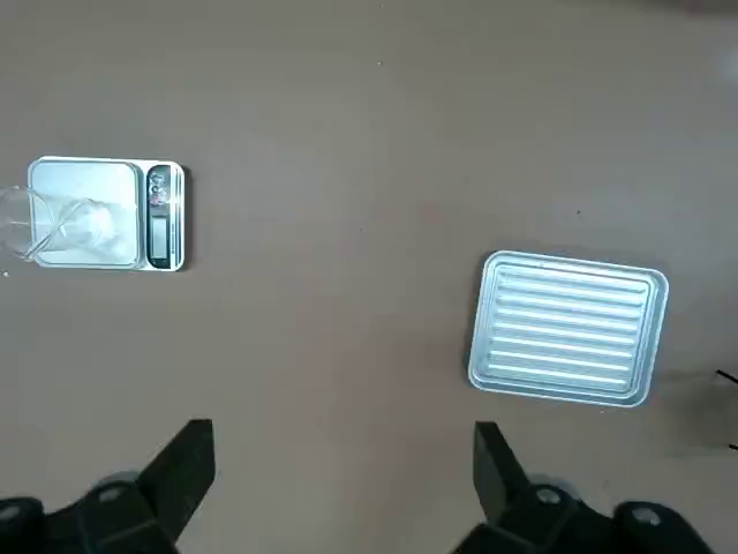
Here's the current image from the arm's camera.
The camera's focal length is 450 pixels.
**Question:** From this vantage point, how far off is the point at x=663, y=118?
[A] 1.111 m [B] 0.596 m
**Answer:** [B] 0.596 m

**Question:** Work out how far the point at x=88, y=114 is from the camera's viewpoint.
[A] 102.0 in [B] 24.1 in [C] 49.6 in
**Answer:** [B] 24.1 in

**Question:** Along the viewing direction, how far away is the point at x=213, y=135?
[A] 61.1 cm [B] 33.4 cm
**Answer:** [A] 61.1 cm

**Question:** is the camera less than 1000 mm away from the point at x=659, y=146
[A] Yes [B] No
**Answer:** [A] Yes

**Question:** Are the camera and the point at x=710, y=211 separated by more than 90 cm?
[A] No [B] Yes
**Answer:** [A] No

